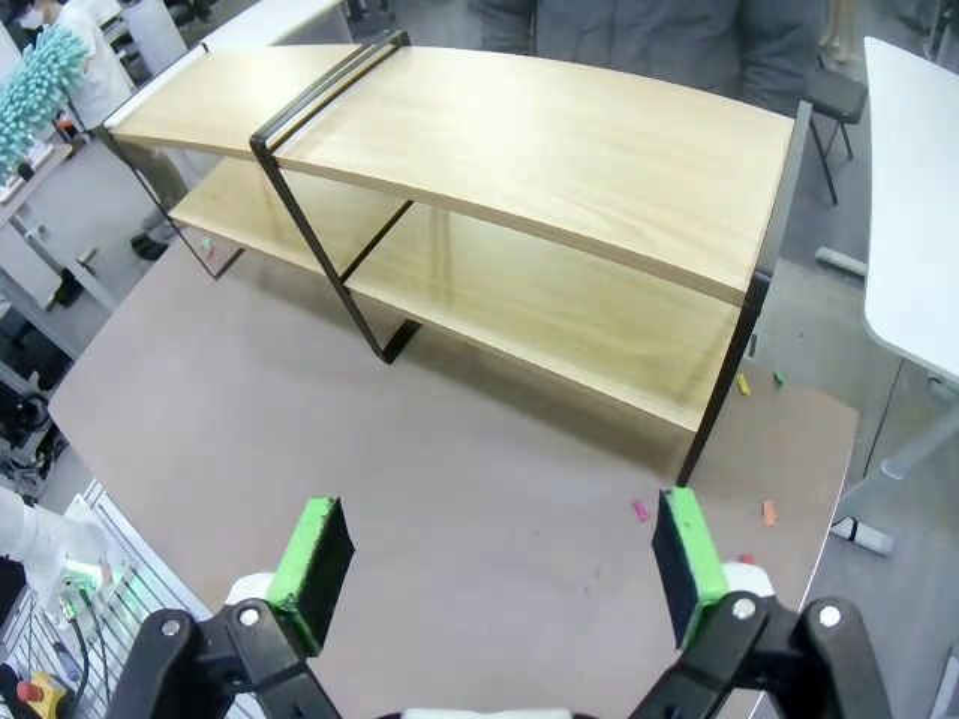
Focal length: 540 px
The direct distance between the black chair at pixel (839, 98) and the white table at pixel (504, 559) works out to 1.983 m.
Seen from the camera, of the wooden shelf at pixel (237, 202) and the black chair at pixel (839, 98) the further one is the black chair.
